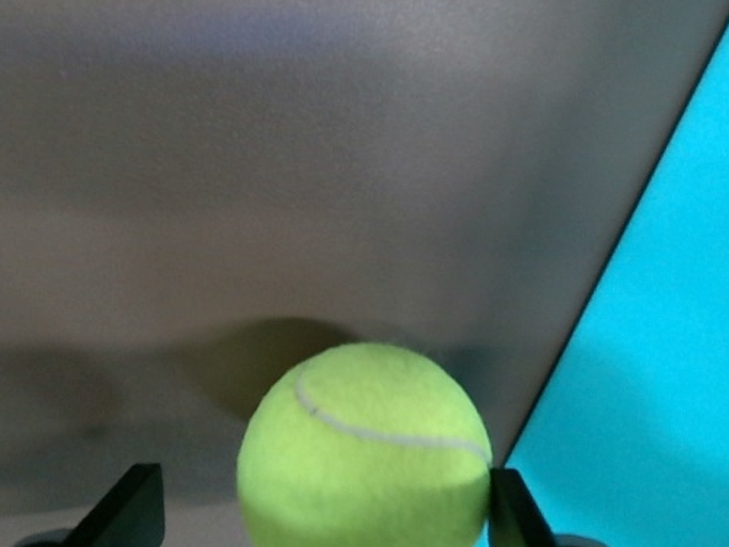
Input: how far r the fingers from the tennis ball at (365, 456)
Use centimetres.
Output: 4.2
